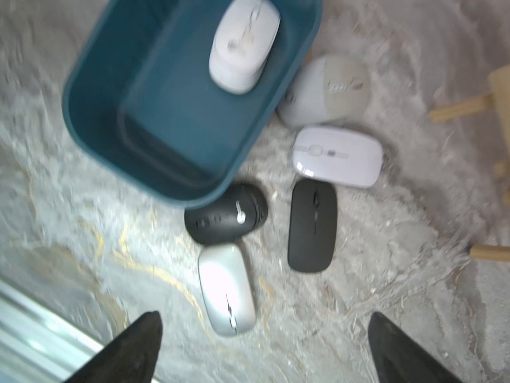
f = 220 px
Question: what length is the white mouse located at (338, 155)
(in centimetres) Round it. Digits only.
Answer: 11

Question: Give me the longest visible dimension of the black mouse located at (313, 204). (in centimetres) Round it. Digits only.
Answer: 11

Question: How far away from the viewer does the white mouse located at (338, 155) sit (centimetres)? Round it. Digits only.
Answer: 26

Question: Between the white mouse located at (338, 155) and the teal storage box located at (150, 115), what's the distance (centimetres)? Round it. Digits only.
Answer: 22

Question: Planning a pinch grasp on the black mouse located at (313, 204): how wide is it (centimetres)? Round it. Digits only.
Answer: 6

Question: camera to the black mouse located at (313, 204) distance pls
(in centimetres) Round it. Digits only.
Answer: 26

